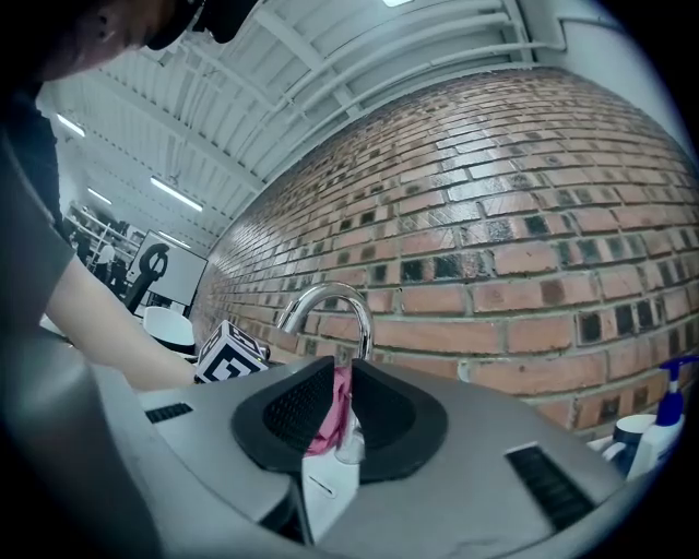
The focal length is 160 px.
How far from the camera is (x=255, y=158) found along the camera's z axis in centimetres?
180.4

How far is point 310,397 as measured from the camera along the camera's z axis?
77 millimetres

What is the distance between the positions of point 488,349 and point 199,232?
5.65 meters

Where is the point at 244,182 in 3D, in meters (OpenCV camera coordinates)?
(-1.476, -1.389, 1.989)

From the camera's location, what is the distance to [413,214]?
1.191ft

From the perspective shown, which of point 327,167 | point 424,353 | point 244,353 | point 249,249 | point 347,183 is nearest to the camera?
point 244,353

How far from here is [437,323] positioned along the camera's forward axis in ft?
0.82

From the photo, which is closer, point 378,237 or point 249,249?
point 378,237

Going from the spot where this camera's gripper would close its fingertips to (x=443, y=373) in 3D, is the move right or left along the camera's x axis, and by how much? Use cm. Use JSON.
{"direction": "right", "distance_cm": 16.1}

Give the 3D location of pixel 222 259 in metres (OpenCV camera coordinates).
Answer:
(-1.507, -0.229, 1.743)

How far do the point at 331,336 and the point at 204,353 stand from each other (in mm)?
257

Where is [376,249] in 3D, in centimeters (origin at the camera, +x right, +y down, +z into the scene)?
(7.4, -6.9, 39.0)

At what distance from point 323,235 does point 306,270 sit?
0.13 meters

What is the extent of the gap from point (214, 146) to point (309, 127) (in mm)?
1413

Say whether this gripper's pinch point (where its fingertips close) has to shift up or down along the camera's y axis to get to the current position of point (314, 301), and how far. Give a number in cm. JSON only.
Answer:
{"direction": "up", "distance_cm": 2.7}

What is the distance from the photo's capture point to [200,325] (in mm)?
1390

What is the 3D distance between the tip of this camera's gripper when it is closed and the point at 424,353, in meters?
0.21

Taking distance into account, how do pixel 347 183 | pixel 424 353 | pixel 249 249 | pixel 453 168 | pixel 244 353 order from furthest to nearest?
pixel 249 249 > pixel 347 183 > pixel 453 168 > pixel 424 353 > pixel 244 353

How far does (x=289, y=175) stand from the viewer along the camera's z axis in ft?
4.17

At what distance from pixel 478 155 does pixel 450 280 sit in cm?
36.3

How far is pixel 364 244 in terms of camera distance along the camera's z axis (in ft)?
1.38

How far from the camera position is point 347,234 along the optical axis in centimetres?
47.5

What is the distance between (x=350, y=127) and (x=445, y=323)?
1.38 meters

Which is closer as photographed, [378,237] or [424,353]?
[424,353]

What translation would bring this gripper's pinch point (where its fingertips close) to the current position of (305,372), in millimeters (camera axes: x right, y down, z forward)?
(-15, -1, -25)

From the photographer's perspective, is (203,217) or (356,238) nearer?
(356,238)

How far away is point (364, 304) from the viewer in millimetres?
231
